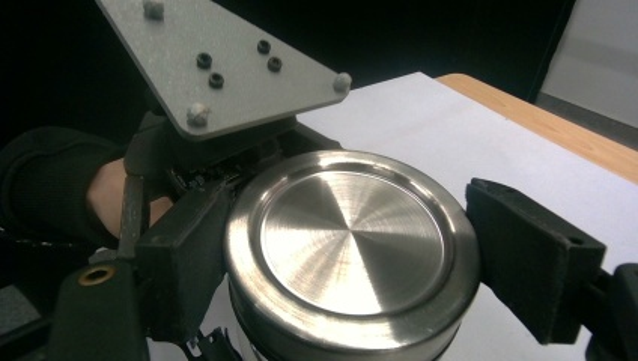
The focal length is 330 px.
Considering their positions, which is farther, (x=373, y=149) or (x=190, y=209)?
(x=373, y=149)

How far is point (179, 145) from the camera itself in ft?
0.418

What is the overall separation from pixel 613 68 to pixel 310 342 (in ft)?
7.254

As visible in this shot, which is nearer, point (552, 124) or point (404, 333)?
point (404, 333)

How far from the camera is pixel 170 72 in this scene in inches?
3.87

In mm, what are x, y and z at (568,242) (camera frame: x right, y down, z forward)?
(49, 12, 64)

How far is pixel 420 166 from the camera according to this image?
39.5cm

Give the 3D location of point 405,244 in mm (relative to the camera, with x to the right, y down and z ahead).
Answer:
(23, 17, 85)

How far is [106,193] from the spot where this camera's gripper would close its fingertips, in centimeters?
15.2

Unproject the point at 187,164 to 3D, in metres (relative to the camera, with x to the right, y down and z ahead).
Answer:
(-0.052, -0.006, 0.129)

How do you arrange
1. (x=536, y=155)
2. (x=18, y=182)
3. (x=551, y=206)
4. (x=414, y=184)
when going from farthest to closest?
(x=536, y=155), (x=551, y=206), (x=18, y=182), (x=414, y=184)

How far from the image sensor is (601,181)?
35.1 cm

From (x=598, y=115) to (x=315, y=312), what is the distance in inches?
88.21

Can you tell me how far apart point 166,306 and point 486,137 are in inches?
17.74

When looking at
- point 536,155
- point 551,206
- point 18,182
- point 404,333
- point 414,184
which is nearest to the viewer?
point 404,333

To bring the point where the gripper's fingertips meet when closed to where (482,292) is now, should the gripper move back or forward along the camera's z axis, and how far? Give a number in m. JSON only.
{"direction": "forward", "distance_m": 0.152}

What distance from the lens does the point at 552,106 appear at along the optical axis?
183.3 cm

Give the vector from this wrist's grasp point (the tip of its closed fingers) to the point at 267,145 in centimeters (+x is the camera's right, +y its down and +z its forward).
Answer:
(-3.1, -2.2, 2.8)

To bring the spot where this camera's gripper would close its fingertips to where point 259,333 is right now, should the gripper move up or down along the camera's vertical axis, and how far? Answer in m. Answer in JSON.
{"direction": "down", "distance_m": 0.029}

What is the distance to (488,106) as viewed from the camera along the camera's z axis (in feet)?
1.709

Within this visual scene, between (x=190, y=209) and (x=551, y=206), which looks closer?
(x=190, y=209)

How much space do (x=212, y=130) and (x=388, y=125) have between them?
1.302 feet

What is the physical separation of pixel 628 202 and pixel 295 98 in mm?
387

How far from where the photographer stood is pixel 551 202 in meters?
0.334

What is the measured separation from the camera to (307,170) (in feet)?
0.327

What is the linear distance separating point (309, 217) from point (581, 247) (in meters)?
0.060

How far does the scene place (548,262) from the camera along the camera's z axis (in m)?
0.067
